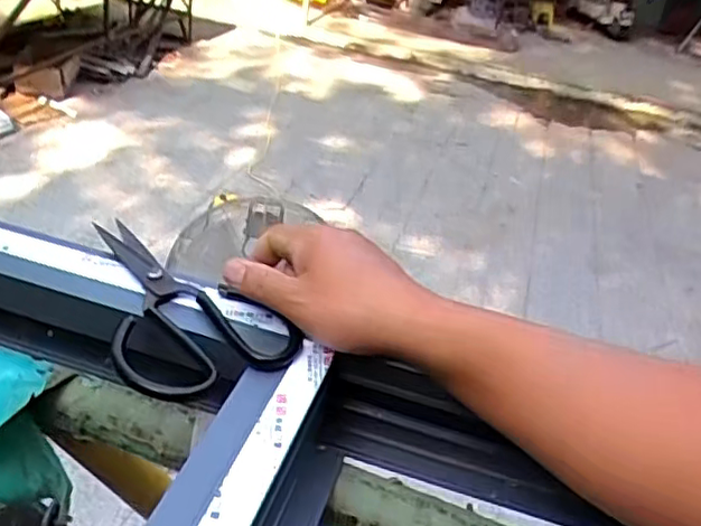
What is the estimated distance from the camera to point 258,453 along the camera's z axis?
410 mm

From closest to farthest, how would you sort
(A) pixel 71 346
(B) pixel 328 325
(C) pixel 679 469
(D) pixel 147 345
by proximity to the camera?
(C) pixel 679 469 < (B) pixel 328 325 < (D) pixel 147 345 < (A) pixel 71 346

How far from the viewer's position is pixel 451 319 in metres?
0.453

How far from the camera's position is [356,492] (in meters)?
0.491

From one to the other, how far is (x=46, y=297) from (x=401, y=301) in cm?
27.2

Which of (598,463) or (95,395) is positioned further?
(95,395)

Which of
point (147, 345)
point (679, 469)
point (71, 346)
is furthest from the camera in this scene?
point (71, 346)

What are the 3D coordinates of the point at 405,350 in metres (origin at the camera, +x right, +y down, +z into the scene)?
(0.036, 0.057, 0.449)

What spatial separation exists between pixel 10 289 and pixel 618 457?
0.444 m

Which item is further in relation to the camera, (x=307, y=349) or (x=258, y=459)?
(x=307, y=349)

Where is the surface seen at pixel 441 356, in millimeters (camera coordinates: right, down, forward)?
(58, 59, 441)

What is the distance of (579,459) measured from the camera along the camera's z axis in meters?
0.416

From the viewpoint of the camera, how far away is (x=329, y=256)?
0.481 meters

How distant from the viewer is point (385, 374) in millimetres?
503

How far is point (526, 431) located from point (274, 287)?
19.2cm

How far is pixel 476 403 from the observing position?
44.7 centimetres

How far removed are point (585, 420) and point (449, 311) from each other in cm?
10.7

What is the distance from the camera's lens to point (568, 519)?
19.56 inches

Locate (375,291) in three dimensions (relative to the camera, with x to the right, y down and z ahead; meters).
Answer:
(0.017, 0.019, 0.456)

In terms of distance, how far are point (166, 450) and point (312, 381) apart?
13.7cm

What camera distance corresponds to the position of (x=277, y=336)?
507 millimetres

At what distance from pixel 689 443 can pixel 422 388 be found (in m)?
0.178

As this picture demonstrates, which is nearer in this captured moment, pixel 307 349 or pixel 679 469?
pixel 679 469
